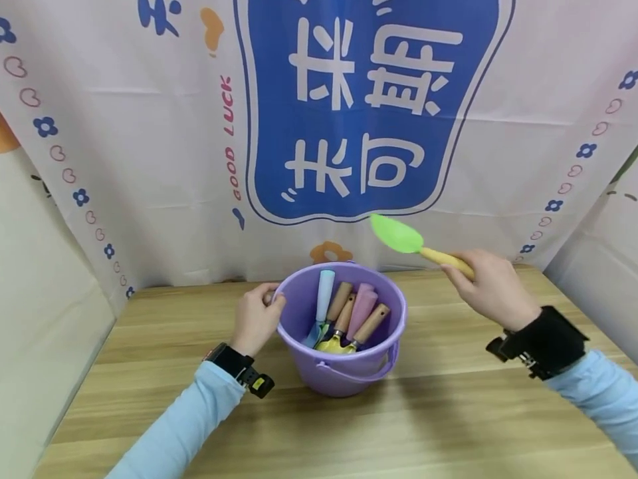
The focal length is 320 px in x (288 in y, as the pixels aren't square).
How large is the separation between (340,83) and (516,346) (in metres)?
0.457

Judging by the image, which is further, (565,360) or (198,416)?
(198,416)

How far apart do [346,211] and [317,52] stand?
1.037 ft

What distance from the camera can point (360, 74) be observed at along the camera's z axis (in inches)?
20.25

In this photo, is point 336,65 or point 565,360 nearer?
point 565,360

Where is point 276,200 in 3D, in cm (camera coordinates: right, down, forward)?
(-8.0, -8.2, 61.1)

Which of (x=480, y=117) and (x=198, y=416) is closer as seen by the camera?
(x=198, y=416)

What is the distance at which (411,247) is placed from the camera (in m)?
0.501

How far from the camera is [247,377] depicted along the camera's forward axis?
1.330ft

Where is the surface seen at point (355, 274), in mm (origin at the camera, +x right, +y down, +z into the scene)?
(64, 68, 556)

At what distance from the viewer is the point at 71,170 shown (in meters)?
0.556

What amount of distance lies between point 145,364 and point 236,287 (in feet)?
0.838

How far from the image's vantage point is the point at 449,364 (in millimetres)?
588

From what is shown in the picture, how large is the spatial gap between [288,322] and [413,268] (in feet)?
1.310

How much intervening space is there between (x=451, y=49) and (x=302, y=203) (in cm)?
36.4

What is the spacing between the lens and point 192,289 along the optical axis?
764 mm

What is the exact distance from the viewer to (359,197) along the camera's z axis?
64.8cm

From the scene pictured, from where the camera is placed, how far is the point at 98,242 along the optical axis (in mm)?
628

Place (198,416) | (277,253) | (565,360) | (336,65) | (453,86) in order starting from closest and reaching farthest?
1. (565,360)
2. (198,416)
3. (336,65)
4. (453,86)
5. (277,253)

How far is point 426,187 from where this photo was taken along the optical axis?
0.654 meters

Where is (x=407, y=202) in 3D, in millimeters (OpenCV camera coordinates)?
(190, -88, 678)

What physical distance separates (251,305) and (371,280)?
20.9 centimetres

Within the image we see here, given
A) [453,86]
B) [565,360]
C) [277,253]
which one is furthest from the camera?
[277,253]
